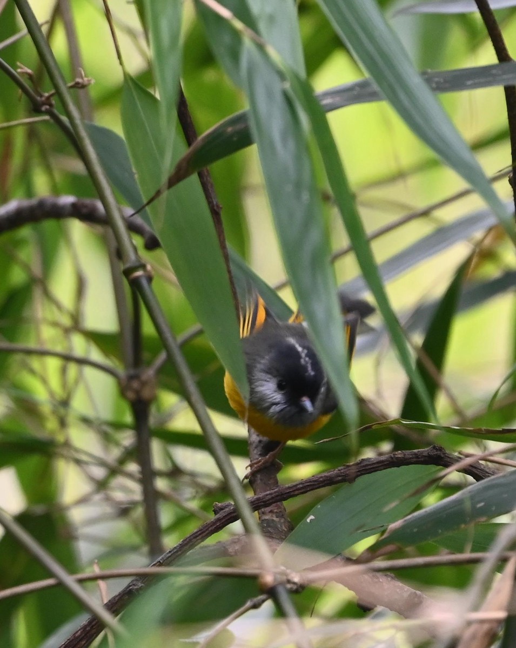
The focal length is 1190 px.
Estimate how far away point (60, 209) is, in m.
0.505
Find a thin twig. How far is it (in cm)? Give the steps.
Position in the image: (207, 191)
Edge pixels: (179, 86), (238, 317)
Apparent span = sqrt((238 - 179)^2 + (317 - 86)^2) = 238 px
True span: about 8.3 cm
Distance from the camera = focal length * true span / apparent span = 1190 * 8.3 / 238 = 41.5 cm
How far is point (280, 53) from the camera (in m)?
0.327
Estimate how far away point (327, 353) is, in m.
0.309
